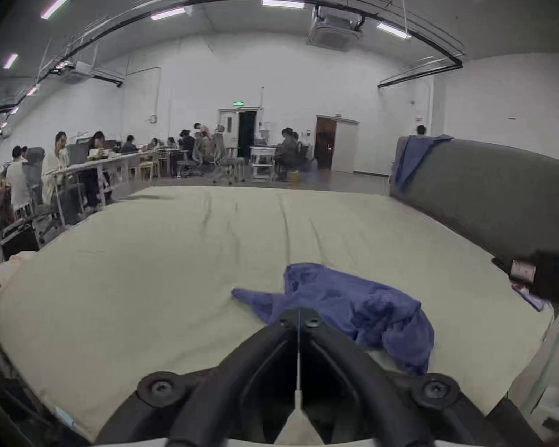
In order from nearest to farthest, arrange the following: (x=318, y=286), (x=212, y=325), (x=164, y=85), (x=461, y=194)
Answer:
(x=212, y=325) → (x=318, y=286) → (x=461, y=194) → (x=164, y=85)

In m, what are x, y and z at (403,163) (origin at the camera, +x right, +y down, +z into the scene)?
(0.878, -0.437, 1.178)

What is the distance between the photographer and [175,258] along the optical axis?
1.681 ft

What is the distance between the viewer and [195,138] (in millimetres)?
4217

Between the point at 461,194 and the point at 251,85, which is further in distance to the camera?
the point at 251,85

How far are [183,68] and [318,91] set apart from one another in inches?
202.93

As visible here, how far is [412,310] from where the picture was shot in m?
0.232

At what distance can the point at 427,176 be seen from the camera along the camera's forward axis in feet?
3.170

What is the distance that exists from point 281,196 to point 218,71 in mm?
7151

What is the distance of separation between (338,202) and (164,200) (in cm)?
101.9

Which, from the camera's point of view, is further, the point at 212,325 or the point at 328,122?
the point at 328,122

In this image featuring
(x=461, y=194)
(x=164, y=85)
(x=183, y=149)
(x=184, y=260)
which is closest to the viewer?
(x=184, y=260)

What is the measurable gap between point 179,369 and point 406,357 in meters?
0.343

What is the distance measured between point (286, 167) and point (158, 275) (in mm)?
4128

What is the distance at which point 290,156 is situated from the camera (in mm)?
4208

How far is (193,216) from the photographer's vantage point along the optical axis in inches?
31.54

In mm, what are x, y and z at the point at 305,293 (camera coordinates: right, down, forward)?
(48, 136, 366)

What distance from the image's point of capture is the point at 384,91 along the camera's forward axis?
584.9 centimetres

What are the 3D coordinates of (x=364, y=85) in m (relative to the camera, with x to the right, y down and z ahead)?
(3.130, -5.291, 5.789)

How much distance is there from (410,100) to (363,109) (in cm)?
239.5

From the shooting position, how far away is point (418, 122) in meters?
5.829

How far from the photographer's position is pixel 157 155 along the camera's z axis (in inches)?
171.84
